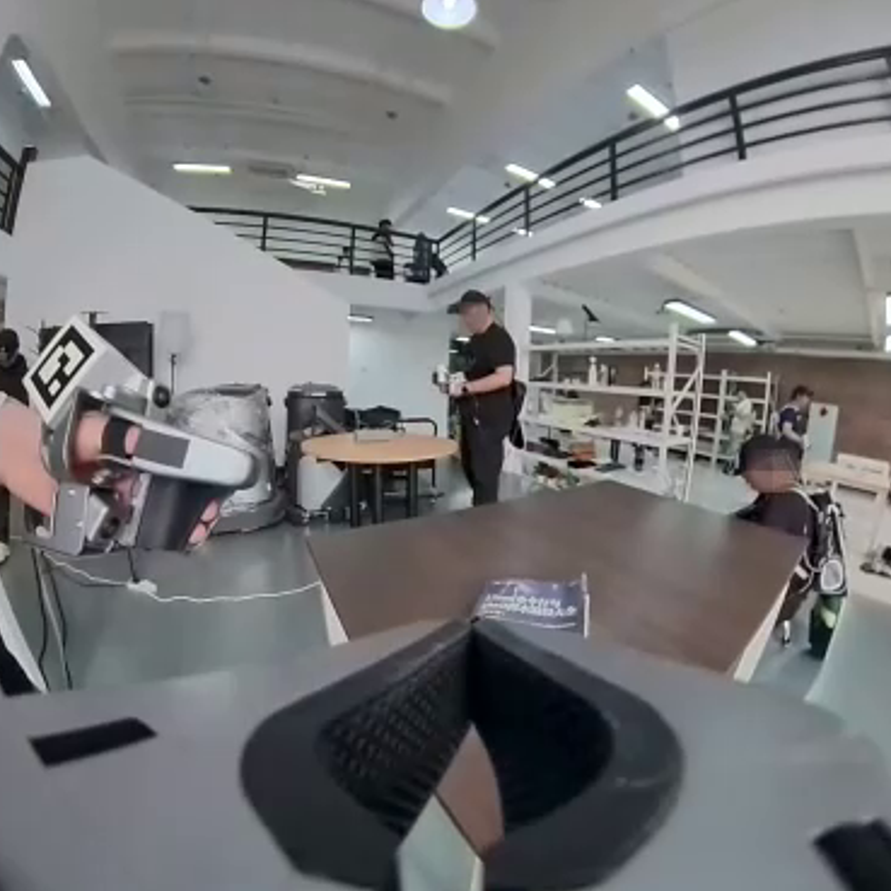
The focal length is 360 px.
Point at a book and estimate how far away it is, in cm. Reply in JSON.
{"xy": [530, 604], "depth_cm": 56.9}
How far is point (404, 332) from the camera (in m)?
7.042
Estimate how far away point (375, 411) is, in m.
3.915
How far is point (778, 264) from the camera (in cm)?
280.7
